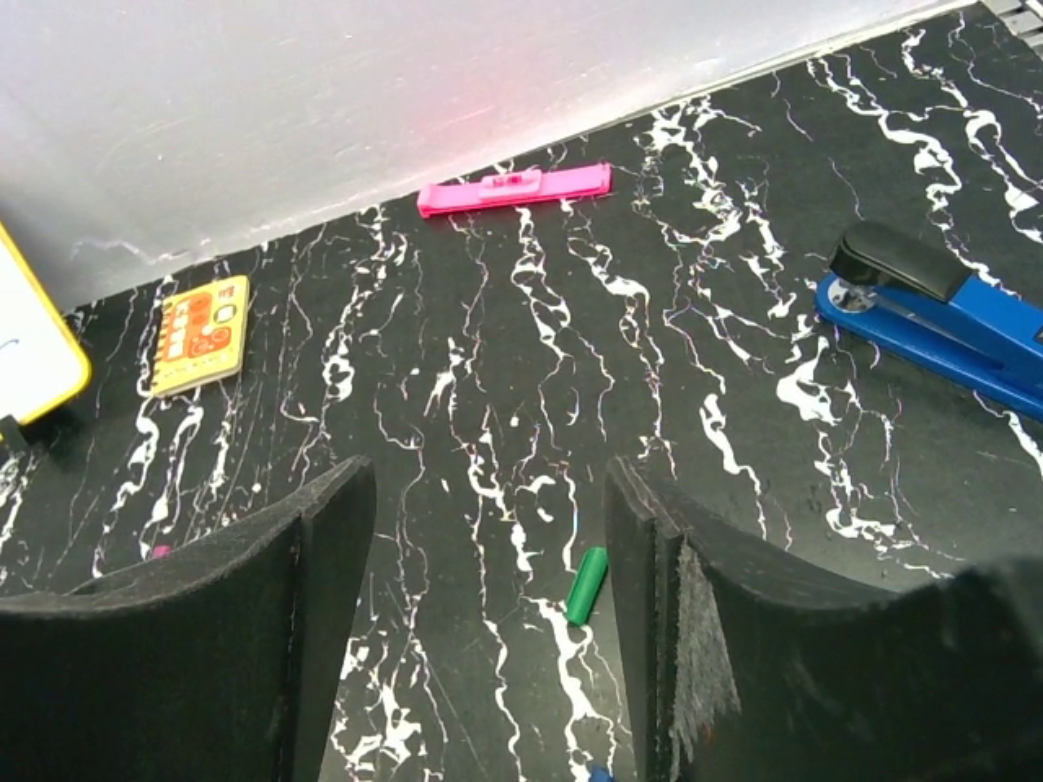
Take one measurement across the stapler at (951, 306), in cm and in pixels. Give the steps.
Real span ~ 5.5 cm
Edge pixels: (923, 365), (970, 269)
Apparent span = sqrt((970 - 923)**2 + (365 - 269)**2) = 107 px
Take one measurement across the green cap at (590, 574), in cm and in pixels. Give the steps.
Real span ~ 4.3 cm
Edge pixels: (573, 624), (601, 546)
Apparent span = sqrt((601 - 573)**2 + (624 - 546)**2) = 83 px
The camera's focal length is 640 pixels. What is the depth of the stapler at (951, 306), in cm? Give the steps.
Depth = focal length * real span / apparent span = 640 * 5.5 / 107 = 32.9 cm
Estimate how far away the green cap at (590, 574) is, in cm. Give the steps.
Depth = focal length * real span / apparent span = 640 * 4.3 / 83 = 33.2 cm
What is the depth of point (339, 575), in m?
0.115
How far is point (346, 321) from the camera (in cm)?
50.2
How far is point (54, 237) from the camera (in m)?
0.585
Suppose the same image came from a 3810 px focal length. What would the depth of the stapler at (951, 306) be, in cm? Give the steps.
Depth = focal length * real span / apparent span = 3810 * 5.5 / 107 = 195.8 cm
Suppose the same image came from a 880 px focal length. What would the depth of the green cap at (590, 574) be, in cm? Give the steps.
Depth = focal length * real span / apparent span = 880 * 4.3 / 83 = 45.6 cm
